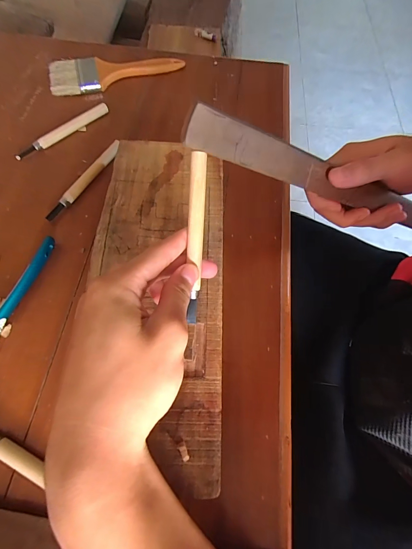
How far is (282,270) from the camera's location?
286mm

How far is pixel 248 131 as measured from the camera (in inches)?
7.50

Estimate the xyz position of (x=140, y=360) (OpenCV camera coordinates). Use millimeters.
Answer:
(-32, 42, 136)

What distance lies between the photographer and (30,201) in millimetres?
302

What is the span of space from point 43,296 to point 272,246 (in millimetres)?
238

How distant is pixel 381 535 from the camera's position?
0.857 ft

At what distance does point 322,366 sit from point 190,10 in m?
1.360

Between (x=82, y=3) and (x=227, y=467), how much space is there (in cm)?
145.7

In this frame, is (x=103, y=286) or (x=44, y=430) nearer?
(x=103, y=286)

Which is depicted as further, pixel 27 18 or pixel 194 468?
pixel 27 18

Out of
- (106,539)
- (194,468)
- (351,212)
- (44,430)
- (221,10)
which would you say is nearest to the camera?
(106,539)

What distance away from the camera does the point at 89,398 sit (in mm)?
126

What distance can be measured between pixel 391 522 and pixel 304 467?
0.276ft

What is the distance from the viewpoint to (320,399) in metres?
0.339

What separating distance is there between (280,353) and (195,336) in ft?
0.289

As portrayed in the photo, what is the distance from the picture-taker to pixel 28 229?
29.0 centimetres

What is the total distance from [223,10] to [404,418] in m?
1.435

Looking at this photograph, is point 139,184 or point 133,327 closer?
point 133,327

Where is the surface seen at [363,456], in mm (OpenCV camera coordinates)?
(174, 202, 305)

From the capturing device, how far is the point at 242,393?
23.7cm

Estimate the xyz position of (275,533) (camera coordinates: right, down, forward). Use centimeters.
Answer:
(4.9, 18.3, 19.5)

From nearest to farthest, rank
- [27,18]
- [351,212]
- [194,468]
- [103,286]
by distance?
[103,286] < [194,468] < [351,212] < [27,18]

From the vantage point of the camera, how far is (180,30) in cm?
91.0
